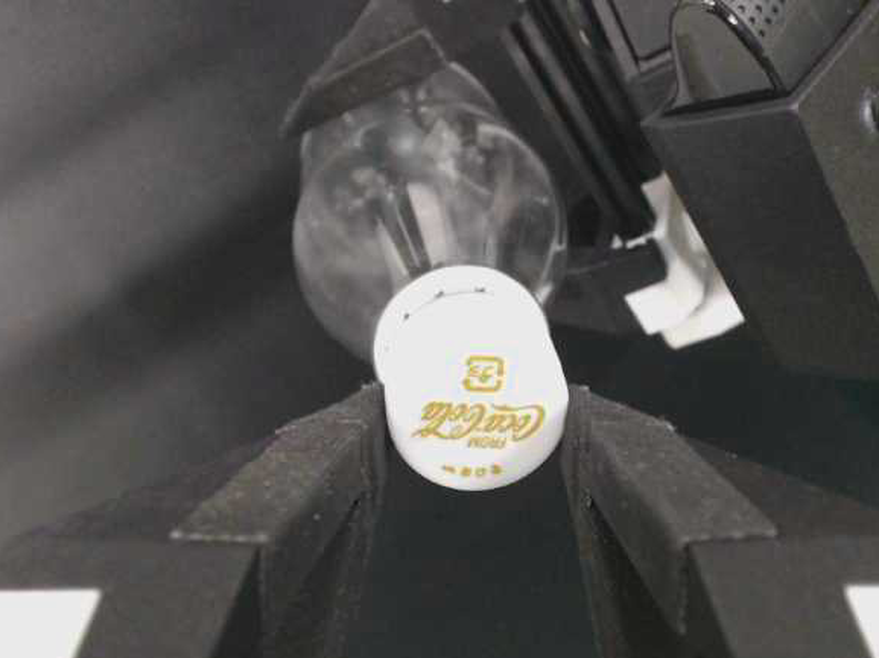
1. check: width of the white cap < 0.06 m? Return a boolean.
true
